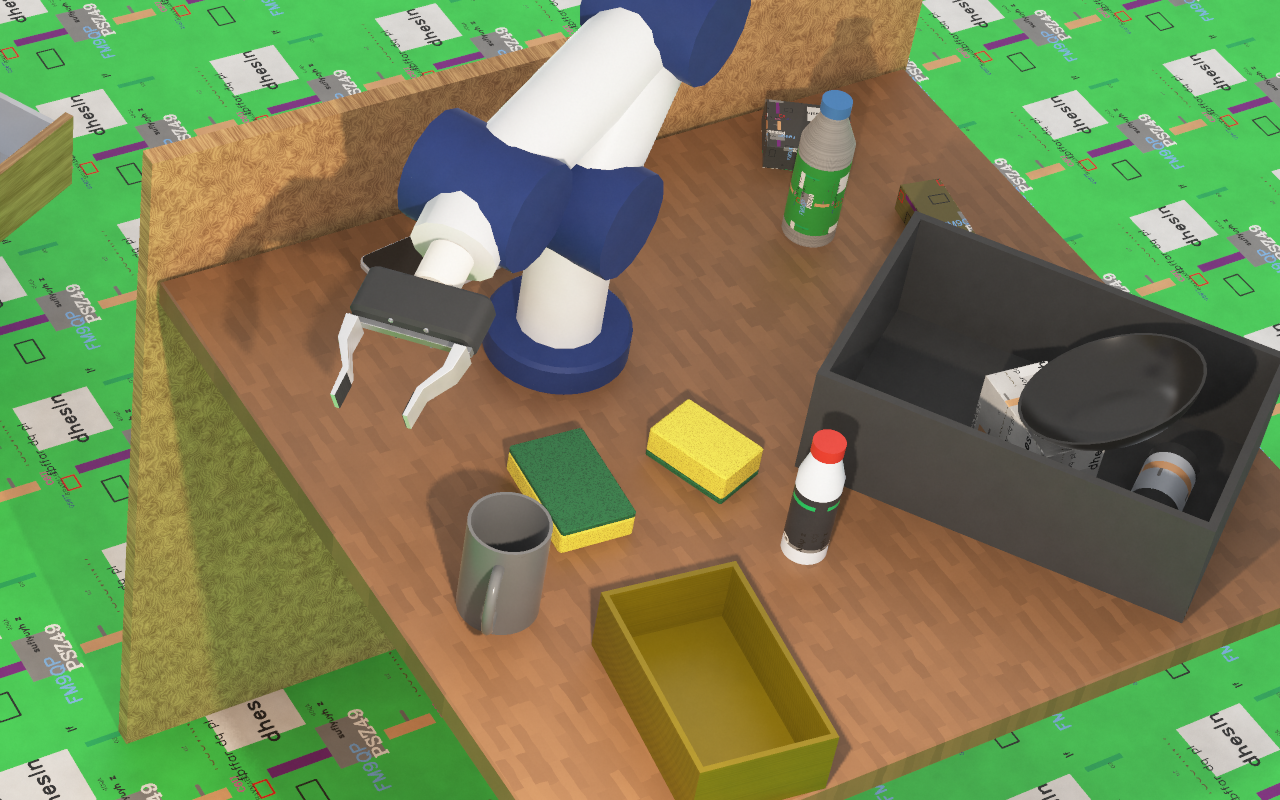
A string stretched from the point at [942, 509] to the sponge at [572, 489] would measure 1 ft.
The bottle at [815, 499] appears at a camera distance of 10 ft.
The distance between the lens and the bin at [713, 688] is 9 ft.
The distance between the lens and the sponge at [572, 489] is 10 ft.
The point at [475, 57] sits 15 ft from the camera.
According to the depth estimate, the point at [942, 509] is 10 ft from the camera.
